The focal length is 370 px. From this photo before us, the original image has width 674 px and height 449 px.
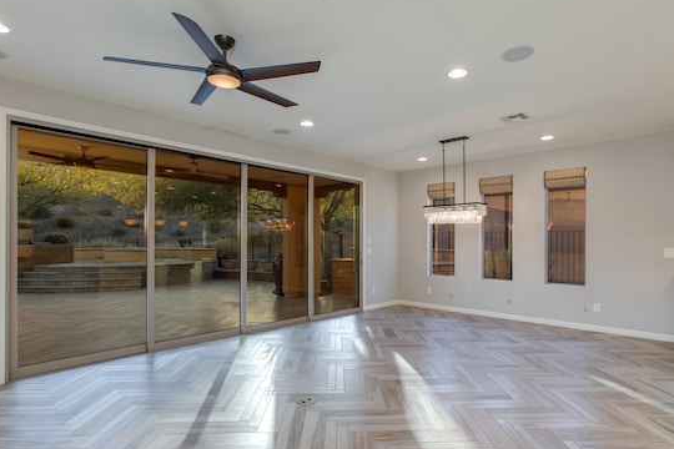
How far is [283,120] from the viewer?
4.67 metres

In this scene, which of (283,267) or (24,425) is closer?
(24,425)

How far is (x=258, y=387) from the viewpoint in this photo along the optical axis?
3.42 metres

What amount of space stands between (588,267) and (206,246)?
5.63 meters

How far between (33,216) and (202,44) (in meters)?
2.89

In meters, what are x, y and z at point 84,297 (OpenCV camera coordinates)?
(-2.84, 0.83, 4.32)

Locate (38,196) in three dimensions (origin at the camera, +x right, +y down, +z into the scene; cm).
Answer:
(-304, -28, 394)

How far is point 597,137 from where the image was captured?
521cm

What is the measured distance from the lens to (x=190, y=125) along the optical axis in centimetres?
487

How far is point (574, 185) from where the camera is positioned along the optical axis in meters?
5.65

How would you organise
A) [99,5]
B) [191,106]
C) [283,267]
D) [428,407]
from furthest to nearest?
[283,267] > [191,106] > [428,407] > [99,5]

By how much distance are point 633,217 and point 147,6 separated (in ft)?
20.2

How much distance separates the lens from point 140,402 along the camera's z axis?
3129 millimetres

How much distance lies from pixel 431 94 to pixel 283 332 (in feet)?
12.4

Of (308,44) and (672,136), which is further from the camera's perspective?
(672,136)

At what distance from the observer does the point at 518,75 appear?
329cm

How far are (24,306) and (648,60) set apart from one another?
6135 millimetres

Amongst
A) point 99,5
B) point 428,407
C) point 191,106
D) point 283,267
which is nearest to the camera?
point 99,5

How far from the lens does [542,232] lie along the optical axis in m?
5.92

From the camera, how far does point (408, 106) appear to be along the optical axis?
163 inches

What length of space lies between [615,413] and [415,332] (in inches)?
110

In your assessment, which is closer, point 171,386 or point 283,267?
point 171,386

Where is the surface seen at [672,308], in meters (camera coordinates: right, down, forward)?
(4.48, 1.13, 4.74)
